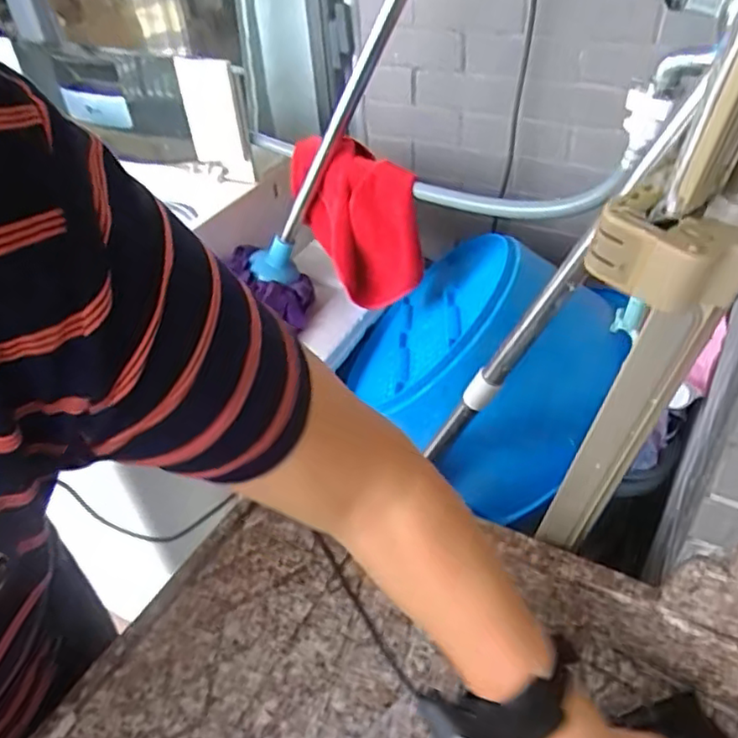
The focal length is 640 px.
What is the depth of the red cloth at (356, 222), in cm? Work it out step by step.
Endpoints: (311, 135), (403, 296)
True size: about 24.0 cm
Size in pixels = sqrt((403 - 311)^2 + (296 - 135)^2) = 185 px
Distance from the camera = focal length * true size / size in pixels = 640 * 24.0 / 185 = 83.0 cm
